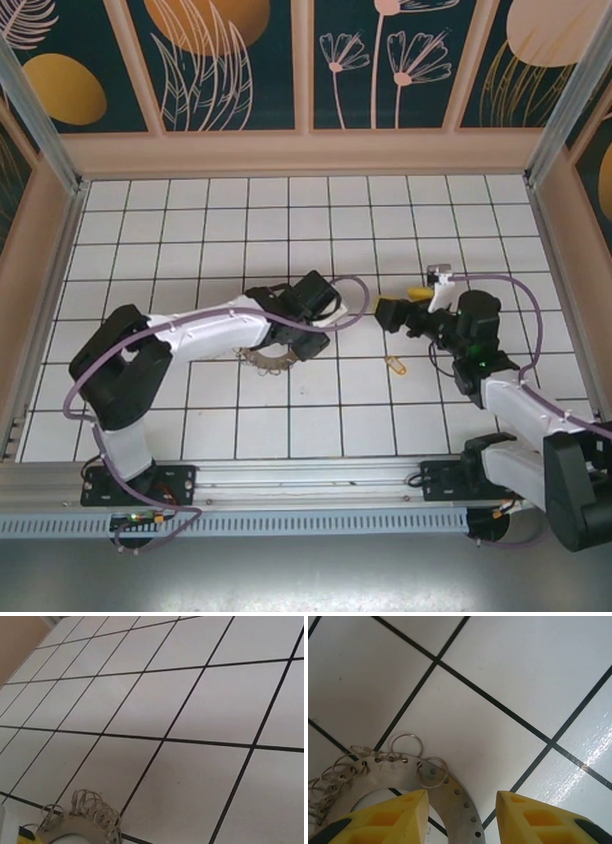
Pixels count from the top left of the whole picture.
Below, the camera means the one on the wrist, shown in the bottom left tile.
Question: What is the true 3D distance from pixel [227, 649] to pixel [228, 624] in millimetres?
Answer: 52

Question: If I'm looking through this camera, how far away is pixel [227, 649] in millimetres?
Answer: 406

Question: Is it the case that pixel [228, 624] lies farther from the camera than pixel [176, 743]?
Answer: yes

Question: Now determine: pixel [256, 815] or pixel [128, 832], which is farther from the camera?
Answer: pixel [128, 832]

Question: How far is pixel [256, 815] to pixel [18, 815] in millimetres?
Answer: 282

Question: From the camera, how far is pixel [18, 815] in millimetres?
Answer: 427

Question: How far back from the lens is pixel [178, 837] in millimetres?
Answer: 281

Question: Judging from the image, how far is pixel [178, 837] from pixel [128, 832] in millimetres?
Answer: 51

